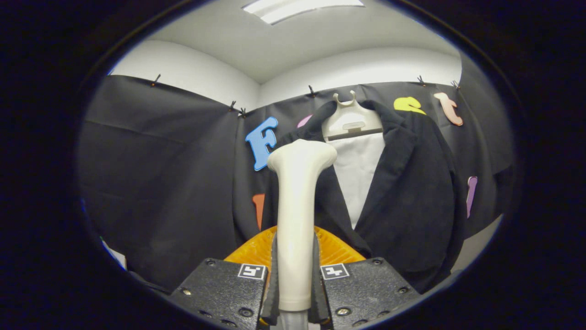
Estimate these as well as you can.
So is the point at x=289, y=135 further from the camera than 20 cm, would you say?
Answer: Yep
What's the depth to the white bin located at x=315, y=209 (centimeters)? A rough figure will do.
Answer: White bin not visible
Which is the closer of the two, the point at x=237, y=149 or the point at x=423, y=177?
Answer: The point at x=423, y=177
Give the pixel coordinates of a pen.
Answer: No pen visible
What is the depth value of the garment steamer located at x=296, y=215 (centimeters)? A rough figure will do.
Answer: About 11 cm
